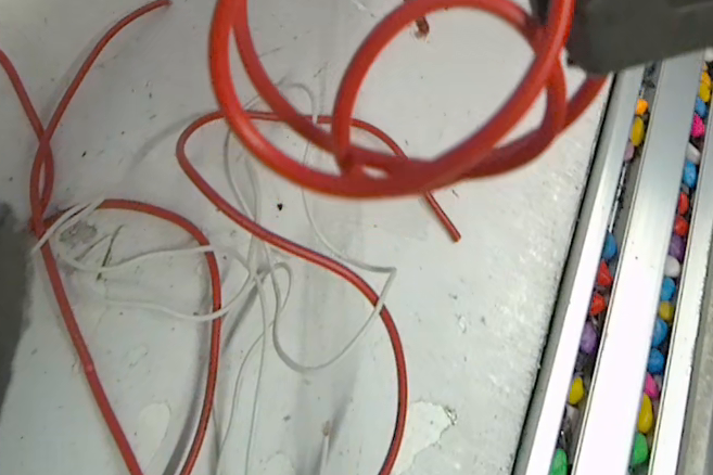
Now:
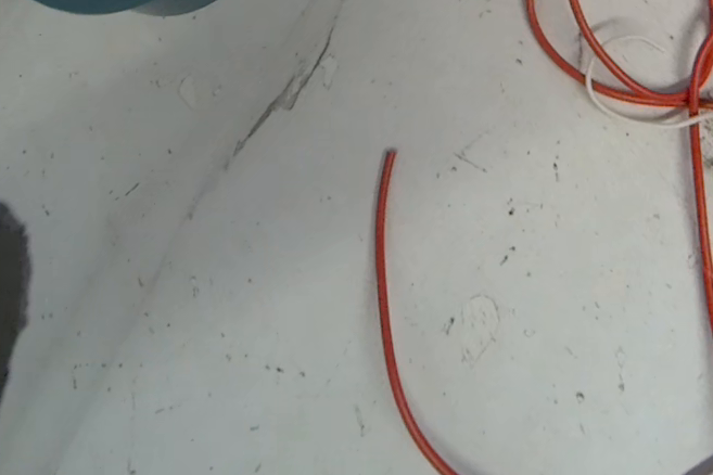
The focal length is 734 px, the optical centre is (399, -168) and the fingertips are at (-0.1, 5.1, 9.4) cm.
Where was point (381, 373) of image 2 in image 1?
out of view
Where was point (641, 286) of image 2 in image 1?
[33, 428]
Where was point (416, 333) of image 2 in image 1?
out of view
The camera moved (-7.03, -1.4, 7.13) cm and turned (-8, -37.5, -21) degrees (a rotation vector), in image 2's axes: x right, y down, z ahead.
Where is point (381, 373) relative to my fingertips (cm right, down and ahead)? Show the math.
Match in image 1: out of view, so can't triangulate
Estimated depth ~ 23.9 cm
Right of the camera ~ -0.6 cm
Down from the camera ~ 16.5 cm
From the fingertips = (right, down, depth) - fingertips = (-0.6, 16.5, 23.9) - (-0.1, 5.1, 9.4) = (-0.5, 11.4, 14.5) cm
Between the fingers? no
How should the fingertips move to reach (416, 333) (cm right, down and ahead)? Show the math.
Match in image 1: out of view, so can't triangulate
Estimated depth ~ 24.2 cm
Right of the camera ~ 0.6 cm
Down from the camera ~ 15.5 cm
From the fingertips = (right, down, depth) - fingertips = (0.6, 15.5, 24.2) - (-0.1, 5.1, 9.4) = (0.7, 10.4, 14.8) cm
Between the fingers? no
